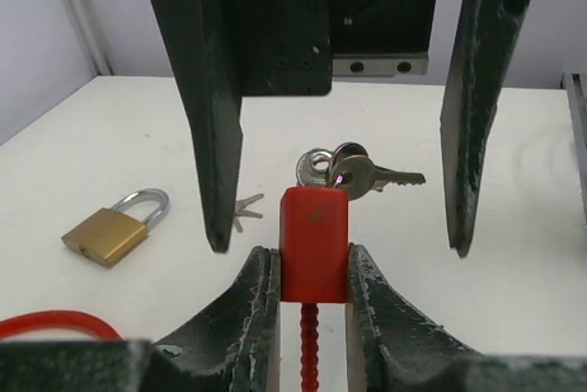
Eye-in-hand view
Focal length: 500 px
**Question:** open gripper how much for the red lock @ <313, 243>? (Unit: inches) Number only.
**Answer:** 0.7

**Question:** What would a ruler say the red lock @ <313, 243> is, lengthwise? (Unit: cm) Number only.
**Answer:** 3.0

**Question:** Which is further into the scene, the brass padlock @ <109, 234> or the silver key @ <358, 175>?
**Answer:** brass padlock

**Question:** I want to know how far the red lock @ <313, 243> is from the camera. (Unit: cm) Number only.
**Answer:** 13.0

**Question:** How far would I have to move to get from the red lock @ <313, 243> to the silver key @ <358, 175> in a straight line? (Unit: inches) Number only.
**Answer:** 1.1

